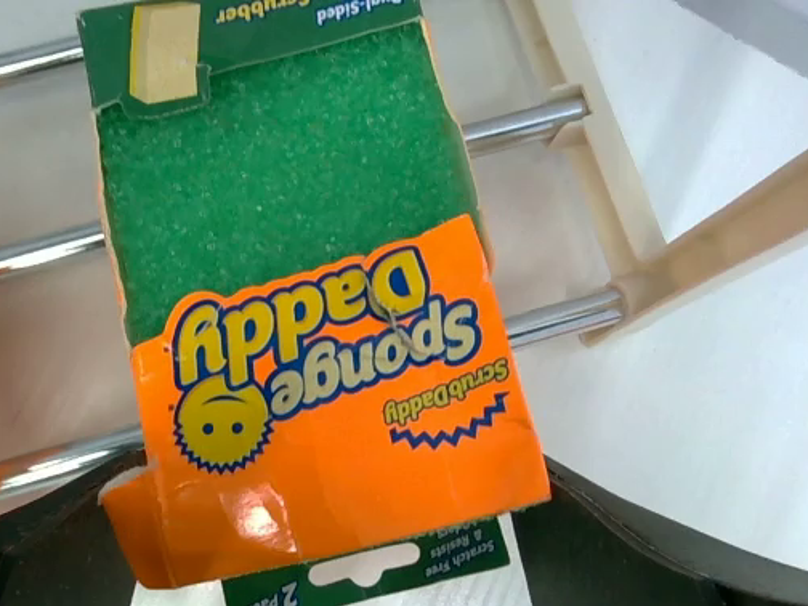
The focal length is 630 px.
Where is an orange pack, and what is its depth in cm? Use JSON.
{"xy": [335, 408], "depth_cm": 10.3}
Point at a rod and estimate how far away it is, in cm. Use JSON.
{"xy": [36, 472], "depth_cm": 15.9}
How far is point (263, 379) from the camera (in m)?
0.104
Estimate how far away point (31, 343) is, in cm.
19.0
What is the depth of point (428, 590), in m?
0.190
